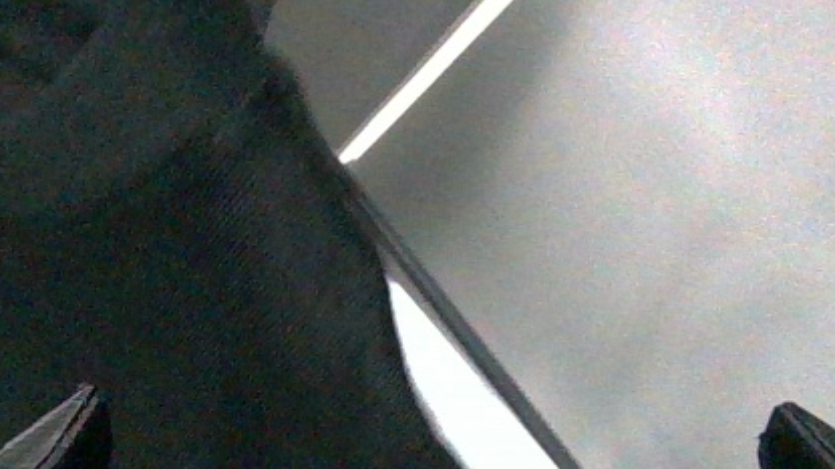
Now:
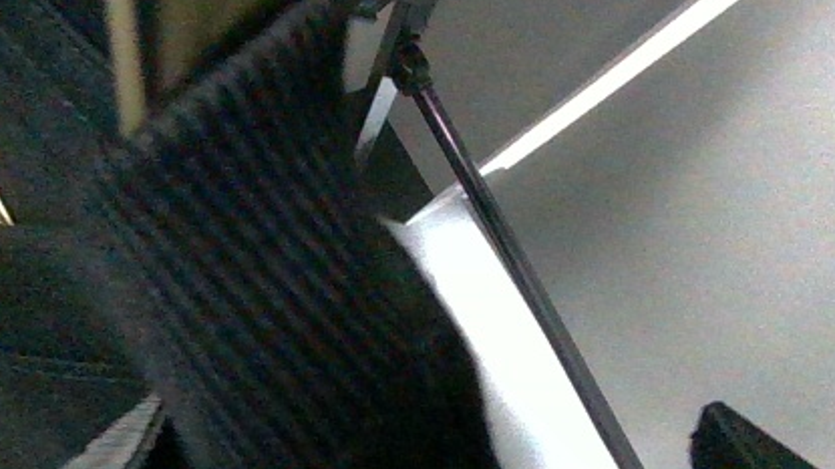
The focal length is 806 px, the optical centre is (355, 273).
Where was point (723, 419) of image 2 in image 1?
on the gripper
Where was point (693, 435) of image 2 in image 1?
on the gripper
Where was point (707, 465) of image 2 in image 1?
on the gripper
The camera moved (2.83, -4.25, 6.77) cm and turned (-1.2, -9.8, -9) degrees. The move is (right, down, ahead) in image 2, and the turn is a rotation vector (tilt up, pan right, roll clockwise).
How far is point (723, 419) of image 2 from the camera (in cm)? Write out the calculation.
In image 1: it moves with the camera, so can't triangulate
Depth ≈ 9.2 cm
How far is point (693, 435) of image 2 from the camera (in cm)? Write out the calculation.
In image 1: it moves with the camera, so can't triangulate
Depth ≈ 9.4 cm
